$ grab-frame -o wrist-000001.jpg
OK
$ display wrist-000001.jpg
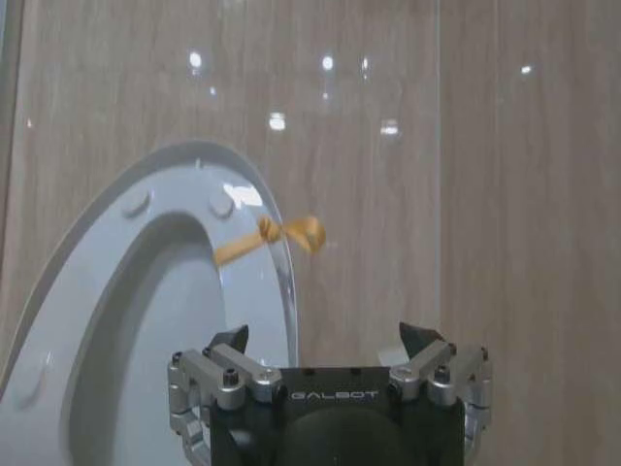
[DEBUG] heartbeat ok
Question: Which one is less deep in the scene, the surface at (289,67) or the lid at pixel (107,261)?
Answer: the lid at pixel (107,261)

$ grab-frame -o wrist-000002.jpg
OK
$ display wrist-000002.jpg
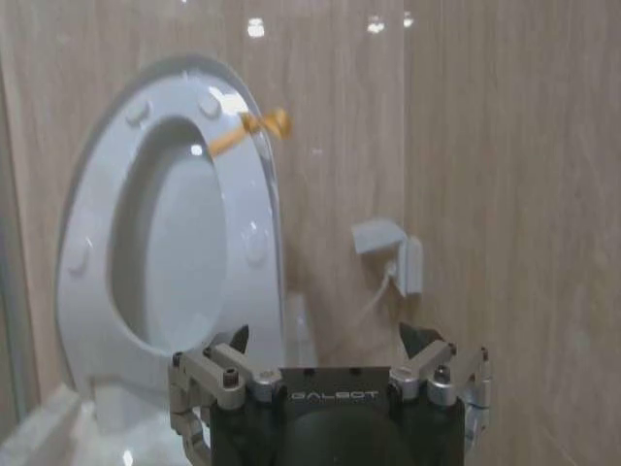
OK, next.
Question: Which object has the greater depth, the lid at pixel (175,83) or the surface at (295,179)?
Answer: the surface at (295,179)

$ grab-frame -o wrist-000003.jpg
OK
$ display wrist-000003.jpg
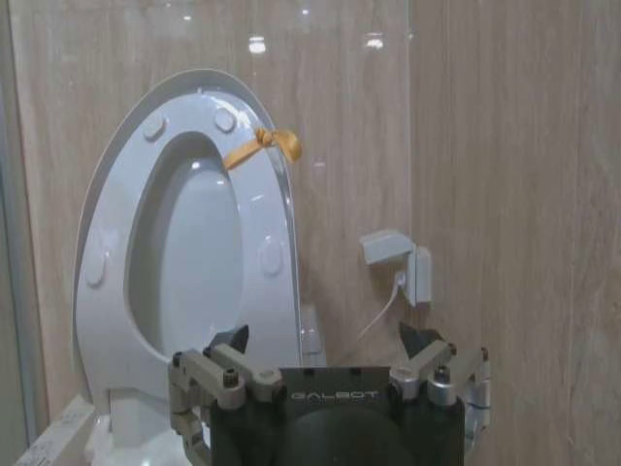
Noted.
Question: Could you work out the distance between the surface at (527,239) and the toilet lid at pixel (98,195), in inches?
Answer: 26.5in

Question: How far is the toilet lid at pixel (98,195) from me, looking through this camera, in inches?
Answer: 22.1in

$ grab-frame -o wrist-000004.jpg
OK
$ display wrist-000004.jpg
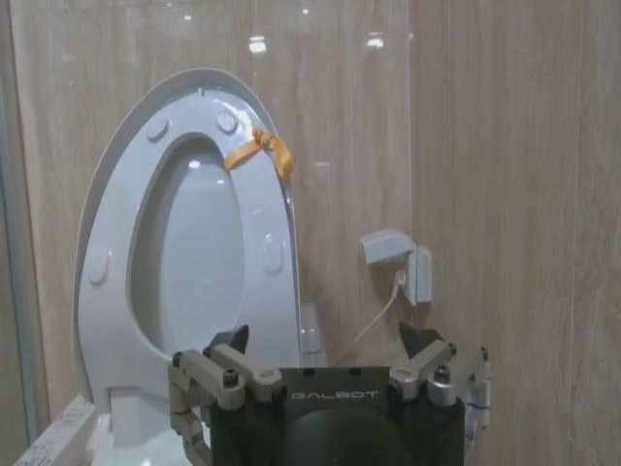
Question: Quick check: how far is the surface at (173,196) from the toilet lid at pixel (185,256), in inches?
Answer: 3.5in

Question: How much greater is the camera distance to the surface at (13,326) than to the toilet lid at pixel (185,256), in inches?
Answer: 9.2in

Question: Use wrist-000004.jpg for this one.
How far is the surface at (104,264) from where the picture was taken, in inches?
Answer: 20.3in

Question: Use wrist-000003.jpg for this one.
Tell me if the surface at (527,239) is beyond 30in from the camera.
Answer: nope

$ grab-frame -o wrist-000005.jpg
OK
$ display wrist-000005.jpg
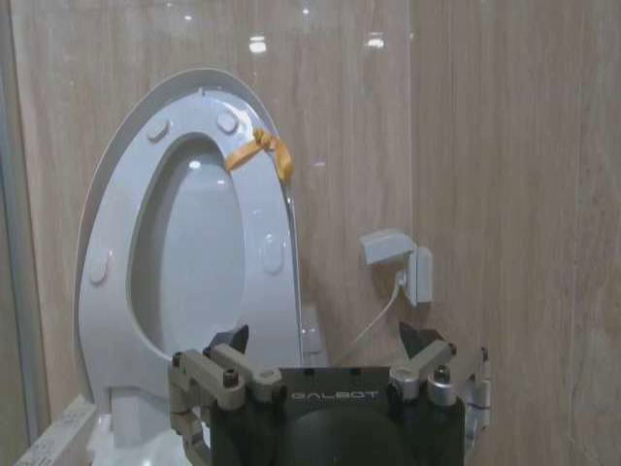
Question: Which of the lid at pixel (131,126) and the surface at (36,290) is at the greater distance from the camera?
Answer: the surface at (36,290)

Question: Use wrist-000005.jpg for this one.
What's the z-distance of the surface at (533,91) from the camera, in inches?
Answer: 14.1in

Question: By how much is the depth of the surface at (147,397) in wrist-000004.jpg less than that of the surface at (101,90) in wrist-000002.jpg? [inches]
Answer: 10.1in

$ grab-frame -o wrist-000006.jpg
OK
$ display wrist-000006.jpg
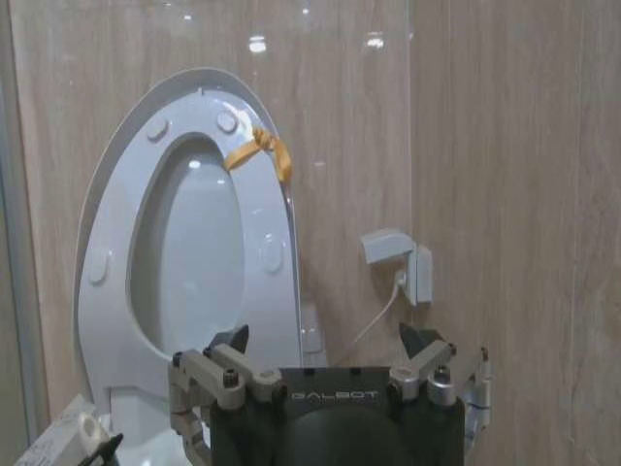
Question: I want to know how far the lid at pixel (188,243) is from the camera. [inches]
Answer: 22.9in

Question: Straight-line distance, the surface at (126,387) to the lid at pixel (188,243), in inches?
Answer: 8.5in

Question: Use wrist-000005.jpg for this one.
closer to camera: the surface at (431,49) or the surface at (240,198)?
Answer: the surface at (240,198)

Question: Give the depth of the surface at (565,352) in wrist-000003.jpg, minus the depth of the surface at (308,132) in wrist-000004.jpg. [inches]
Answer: -19.5in

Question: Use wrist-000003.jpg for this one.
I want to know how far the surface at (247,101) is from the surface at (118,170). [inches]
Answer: 9.9in

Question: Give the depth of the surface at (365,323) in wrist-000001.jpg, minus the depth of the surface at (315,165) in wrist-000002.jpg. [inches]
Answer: -4.9in

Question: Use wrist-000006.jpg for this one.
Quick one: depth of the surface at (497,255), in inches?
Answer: 17.1in

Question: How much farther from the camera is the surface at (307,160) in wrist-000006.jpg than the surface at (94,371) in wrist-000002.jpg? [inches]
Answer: 10.9in

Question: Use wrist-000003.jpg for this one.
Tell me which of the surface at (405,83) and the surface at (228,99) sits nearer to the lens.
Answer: the surface at (228,99)

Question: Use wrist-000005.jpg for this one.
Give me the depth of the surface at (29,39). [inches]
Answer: 32.5in

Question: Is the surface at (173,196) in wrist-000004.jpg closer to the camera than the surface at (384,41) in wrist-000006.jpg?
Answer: yep

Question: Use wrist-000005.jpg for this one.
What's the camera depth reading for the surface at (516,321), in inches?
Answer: 15.4in

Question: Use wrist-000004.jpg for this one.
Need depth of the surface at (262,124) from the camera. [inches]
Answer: 21.9in

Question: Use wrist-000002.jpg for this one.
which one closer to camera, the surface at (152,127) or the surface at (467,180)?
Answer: the surface at (467,180)

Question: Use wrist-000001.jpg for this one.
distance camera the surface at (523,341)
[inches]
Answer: 15.7in

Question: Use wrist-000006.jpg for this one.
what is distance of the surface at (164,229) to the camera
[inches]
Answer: 22.8in

